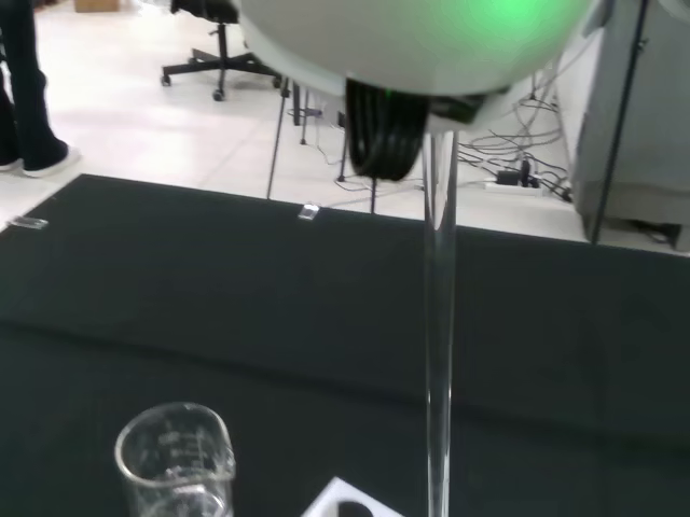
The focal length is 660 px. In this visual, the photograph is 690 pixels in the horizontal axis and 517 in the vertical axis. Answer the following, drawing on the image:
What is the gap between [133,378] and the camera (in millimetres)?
599

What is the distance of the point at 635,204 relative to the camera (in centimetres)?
218.5

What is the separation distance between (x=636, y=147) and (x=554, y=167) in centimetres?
77.5

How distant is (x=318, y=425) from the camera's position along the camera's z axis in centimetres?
56.0

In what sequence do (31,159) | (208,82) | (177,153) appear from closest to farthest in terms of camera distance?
(31,159), (177,153), (208,82)

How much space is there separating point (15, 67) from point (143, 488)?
235.4 centimetres

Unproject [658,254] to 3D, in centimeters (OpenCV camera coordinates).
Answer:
(38.3, -0.6, 82.2)

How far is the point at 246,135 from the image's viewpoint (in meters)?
3.008

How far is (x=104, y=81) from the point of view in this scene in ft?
11.627

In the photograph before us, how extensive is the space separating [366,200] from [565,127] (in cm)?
111.2

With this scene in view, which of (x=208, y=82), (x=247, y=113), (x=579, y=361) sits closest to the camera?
(x=579, y=361)

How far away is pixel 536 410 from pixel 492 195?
2.118 meters

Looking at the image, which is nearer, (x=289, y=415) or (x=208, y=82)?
(x=289, y=415)

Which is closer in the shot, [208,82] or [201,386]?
[201,386]

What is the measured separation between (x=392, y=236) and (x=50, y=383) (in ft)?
1.405

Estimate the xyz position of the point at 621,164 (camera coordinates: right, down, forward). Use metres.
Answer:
(0.872, -0.305, 2.119)

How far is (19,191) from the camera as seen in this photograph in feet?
8.038

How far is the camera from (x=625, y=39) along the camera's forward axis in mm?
1978

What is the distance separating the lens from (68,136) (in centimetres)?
289.7

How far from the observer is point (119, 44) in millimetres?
4121

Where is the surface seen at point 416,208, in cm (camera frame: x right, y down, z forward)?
(25.7, -19.3, 247.5)

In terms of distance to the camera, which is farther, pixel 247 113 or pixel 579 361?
pixel 247 113

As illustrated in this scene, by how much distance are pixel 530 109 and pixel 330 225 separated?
2875mm
